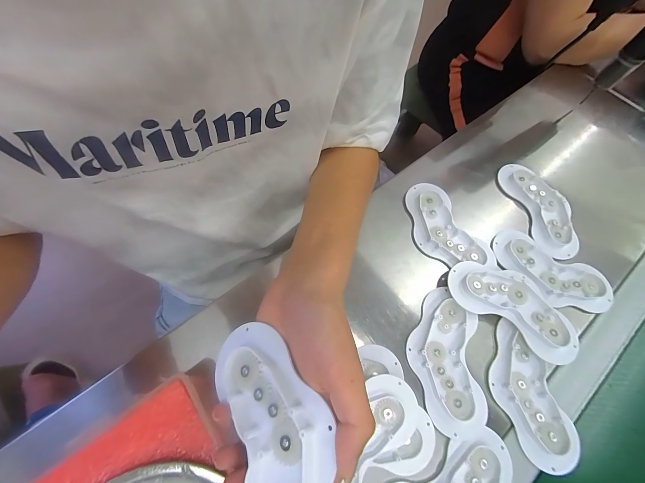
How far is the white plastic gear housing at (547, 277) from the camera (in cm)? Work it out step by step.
Endpoints: (492, 245), (611, 304)
Actual size ≈ 17.0 cm
Apparent size = √((611 − 492)² + (304 − 245)²) = 133 px
Focal length ≈ 290 px
Distance from the camera = focal length × actual size / apparent size = 290 × 17.0 / 133 = 37.1 cm
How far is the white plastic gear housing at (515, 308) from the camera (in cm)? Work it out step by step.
Endpoints: (450, 269), (578, 351)
Actual size ≈ 17.8 cm
Apparent size = √((578 − 450)² + (351 − 269)²) = 152 px
Distance from the camera = focal length × actual size / apparent size = 290 × 17.8 / 152 = 34.0 cm
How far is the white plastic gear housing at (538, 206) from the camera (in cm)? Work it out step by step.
Endpoints: (512, 163), (572, 257)
Actual size ≈ 15.7 cm
Apparent size = √((572 − 512)² + (257 − 163)²) = 112 px
Distance from the camera = focal length × actual size / apparent size = 290 × 15.7 / 112 = 40.7 cm
